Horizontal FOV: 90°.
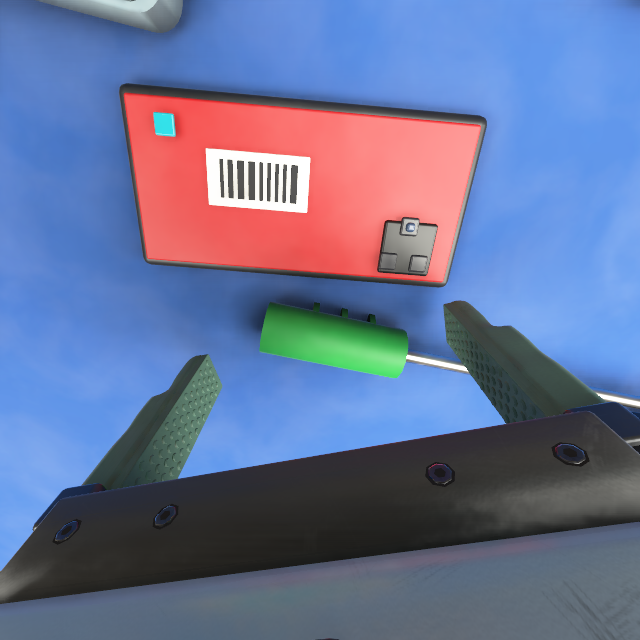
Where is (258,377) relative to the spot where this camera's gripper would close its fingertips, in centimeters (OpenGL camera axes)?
(-3.9, -2.1, -3.7)

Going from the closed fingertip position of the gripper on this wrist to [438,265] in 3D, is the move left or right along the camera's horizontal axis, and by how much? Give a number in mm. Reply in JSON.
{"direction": "right", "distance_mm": 53}

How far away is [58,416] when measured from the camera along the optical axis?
0.203 m

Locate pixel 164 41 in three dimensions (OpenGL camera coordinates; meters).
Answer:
(-0.061, 0.109, -0.126)

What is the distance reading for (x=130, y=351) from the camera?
18.3cm

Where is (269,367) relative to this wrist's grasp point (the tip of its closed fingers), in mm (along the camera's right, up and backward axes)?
(-32, -15, -34)

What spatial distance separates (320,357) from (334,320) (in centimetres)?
1.9

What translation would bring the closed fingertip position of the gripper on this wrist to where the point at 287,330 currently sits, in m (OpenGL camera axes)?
(-0.018, 0.008, 0.003)

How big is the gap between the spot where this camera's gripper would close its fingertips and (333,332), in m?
0.008

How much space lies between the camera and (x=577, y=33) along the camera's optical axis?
12.3 centimetres

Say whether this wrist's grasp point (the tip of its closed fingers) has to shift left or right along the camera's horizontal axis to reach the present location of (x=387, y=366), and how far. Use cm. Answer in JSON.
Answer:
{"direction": "right", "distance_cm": 3.0}

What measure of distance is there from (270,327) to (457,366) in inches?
3.85

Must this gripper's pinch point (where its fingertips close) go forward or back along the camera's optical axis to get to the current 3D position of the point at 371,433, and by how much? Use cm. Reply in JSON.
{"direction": "forward", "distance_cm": 5.4}

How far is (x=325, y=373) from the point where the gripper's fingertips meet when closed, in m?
0.040

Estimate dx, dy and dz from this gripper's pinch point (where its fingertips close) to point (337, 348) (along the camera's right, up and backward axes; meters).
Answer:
(0.006, 0.000, 0.001)

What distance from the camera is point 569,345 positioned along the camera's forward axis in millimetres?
178

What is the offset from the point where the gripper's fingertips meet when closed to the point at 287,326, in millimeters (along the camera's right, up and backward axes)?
(-18, 10, 3)

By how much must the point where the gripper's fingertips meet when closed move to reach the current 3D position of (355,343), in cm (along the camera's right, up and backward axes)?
(1.4, 0.2, 0.0)

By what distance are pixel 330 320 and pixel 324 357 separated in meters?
0.018

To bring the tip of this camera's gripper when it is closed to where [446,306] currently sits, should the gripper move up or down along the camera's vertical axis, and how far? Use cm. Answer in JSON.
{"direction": "up", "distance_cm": 1.9}
